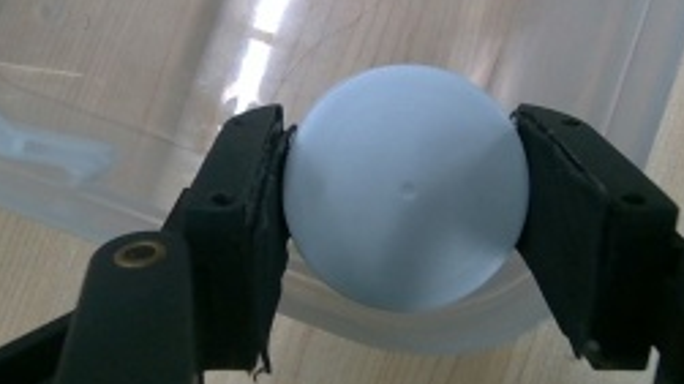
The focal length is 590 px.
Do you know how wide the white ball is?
about 37 millimeters
